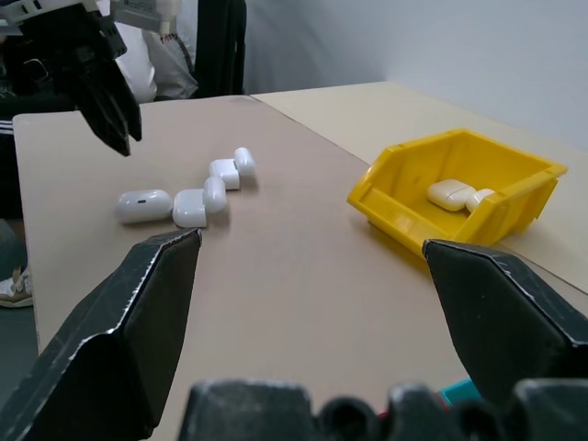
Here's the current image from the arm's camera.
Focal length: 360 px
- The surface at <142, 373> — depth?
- 6.2 cm
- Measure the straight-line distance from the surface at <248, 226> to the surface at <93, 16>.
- 20.9 cm
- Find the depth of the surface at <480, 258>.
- 7.6 cm
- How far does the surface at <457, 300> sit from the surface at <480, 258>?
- 1.4 cm
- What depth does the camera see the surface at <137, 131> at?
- 34.8 cm
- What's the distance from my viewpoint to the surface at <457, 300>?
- 8.5 cm
